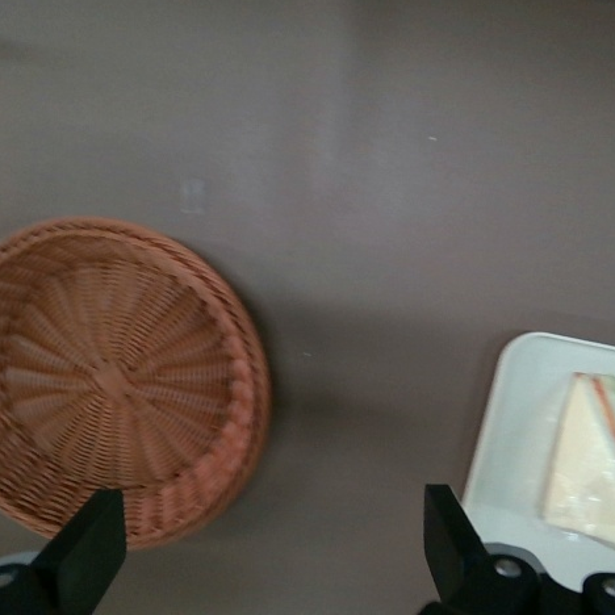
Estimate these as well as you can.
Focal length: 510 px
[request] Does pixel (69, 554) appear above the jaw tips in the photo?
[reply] No.
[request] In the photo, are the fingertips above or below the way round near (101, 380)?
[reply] The fingertips appear below the way round near (101, 380) in the photo.
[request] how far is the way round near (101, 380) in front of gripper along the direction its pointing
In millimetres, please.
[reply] 306 millimeters ahead.
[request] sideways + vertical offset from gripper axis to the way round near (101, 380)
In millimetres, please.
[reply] Move the gripper 180 millimeters left and 67 millimeters down.
